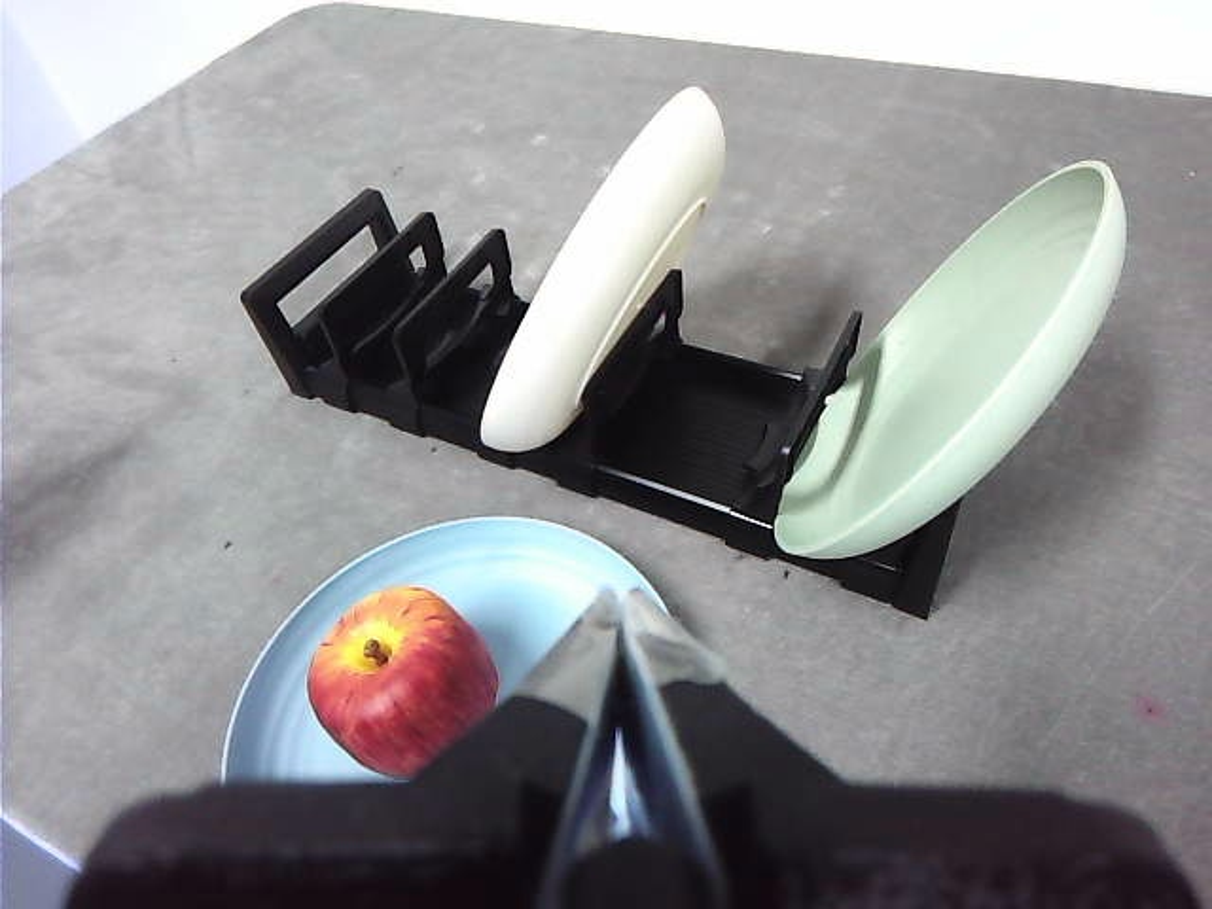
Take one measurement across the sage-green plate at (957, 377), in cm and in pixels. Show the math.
True size ~ 17.0 cm
Edge pixels: (801, 554), (1119, 193)
Apparent size = sqrt((1119 - 801)**2 + (554 - 193)**2) = 481 px
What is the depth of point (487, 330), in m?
0.53
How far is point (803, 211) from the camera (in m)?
0.61
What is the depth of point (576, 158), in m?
0.69
